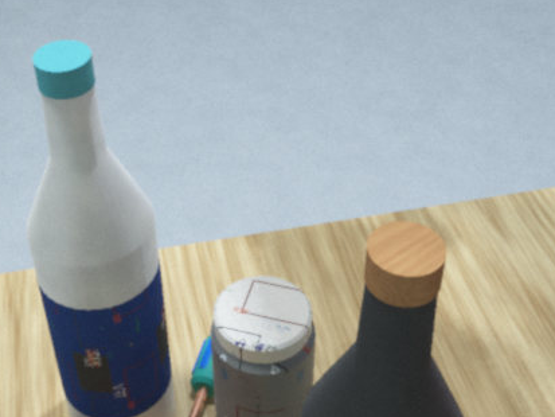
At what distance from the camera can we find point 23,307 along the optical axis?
0.72 meters

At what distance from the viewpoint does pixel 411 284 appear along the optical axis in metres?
0.34

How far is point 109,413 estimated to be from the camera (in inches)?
23.28

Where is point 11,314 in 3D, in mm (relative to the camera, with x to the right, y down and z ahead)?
(-215, 85, 718)

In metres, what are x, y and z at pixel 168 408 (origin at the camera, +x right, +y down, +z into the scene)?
(-0.076, 0.138, 0.629)

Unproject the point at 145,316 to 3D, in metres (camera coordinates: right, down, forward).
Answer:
(-0.081, 0.066, 0.550)

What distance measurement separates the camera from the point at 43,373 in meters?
0.68

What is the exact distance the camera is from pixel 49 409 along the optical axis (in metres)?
0.65

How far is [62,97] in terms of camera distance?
44.8 centimetres

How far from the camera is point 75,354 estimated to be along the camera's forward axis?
55.4cm

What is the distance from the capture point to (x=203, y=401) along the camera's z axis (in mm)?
643

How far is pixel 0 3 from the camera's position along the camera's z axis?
231.7cm
